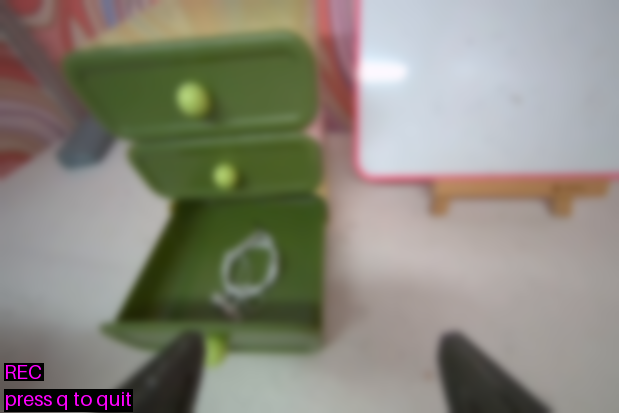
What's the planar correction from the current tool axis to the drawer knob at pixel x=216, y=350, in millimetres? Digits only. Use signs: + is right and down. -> -99, 118
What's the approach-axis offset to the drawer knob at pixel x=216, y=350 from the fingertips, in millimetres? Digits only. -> 80
